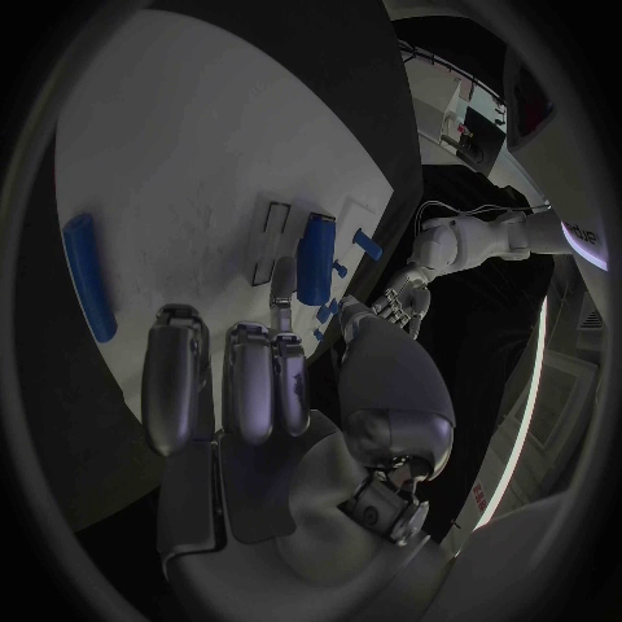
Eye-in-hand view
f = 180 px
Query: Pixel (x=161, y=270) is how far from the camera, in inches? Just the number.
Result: 3.2
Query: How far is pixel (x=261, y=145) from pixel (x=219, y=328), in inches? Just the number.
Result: 4.9
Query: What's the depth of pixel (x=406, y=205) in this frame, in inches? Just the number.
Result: 15.8
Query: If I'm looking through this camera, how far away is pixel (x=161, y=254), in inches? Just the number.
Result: 3.1
